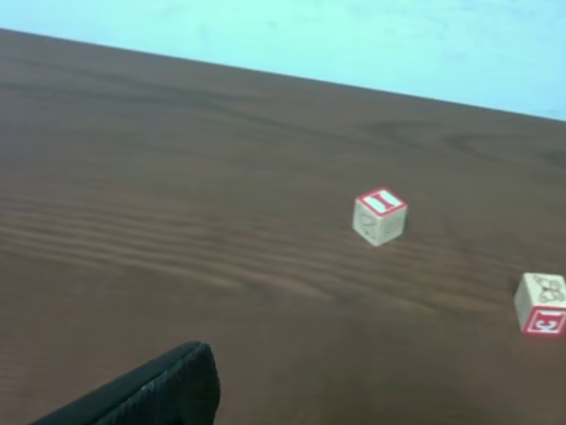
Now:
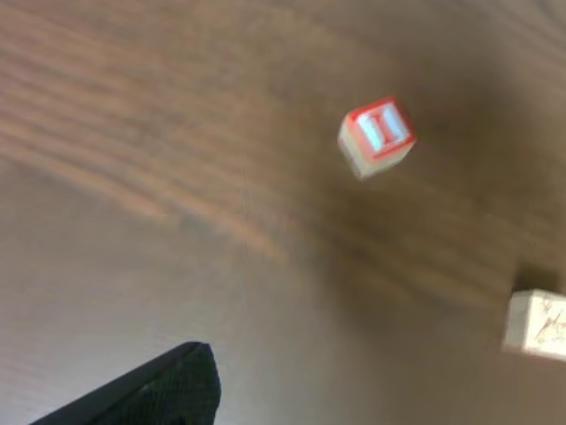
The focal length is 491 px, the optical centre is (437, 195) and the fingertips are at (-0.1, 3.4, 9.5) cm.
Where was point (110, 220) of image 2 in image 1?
[197, 291]
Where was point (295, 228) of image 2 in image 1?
[335, 280]
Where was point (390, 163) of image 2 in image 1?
[393, 235]
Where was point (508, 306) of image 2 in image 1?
[513, 305]
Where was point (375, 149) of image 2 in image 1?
[380, 211]
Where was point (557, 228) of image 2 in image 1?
[531, 258]
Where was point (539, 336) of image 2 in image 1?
[541, 299]
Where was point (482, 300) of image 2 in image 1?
[491, 306]
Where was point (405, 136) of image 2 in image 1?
[399, 203]
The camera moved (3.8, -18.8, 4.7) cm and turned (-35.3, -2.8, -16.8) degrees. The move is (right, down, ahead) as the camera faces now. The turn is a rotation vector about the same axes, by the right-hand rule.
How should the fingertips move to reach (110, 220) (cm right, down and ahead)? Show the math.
In image 1: (197, 291)
Lens distortion: small
Corrected for the turn = (197, 291) rotated by (35.3, 2.8, 16.8) degrees = (228, -102)
Parallax in y = -102 - 220 = -322 px
Pixels from centre = -102 - 195 = -297 px
Depth = (focal length · move down - pixels from centre · move ahead) / parallax = (491 · (-18.8) - (-297) · 4.7) / (-322) = (-9230.8 - (-1395.9)) / (-322) = -7834.9 / (-322) = 24.3 cm
Right of the camera ≈ -16.4 cm
Down from the camera ≈ 1.2 cm
From the fingertips = (right, down, depth) - fingertips = (-16.4, 1.2, 24.3) - (-0.1, 3.4, 9.5) = (-16.3, -2.2, 14.8) cm
Would the fingertips close on that exact spot? no
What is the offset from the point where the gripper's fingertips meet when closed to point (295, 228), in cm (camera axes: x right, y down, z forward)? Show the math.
In image 1: (335, 280)
Lens distortion: small
Corrected for the turn = (335, 280) rotated by (35.3, 2.8, 16.8) degrees = (377, -69)
Parallax in y = -69 - 228 = -297 px
Pixels from centre = -69 - 195 = -264 px
Depth = (focal length · move down - pixels from centre · move ahead) / parallax = (491 · (-18.8) - (-264) · 4.7) / (-297) = (-9230.8 - (-1240.8)) / (-297) = -7990 / (-297) = 26.9 cm
Right of the camera = (x - centre x) · depth / focal length = (295 - 437) · 26.9 / 491 = -7.8 cm
Down from the camera = (y - centre y) · depth / focal length = (228 - 195) · 26.9 / 491 = 1.8 cm
From the fingertips = (right, down, depth) - fingertips = (-7.8, 1.8, 26.9) - (-0.1, 3.4, 9.5) = (-7.7, -1.6, 17.4) cm
Would the fingertips close on that exact spot? no
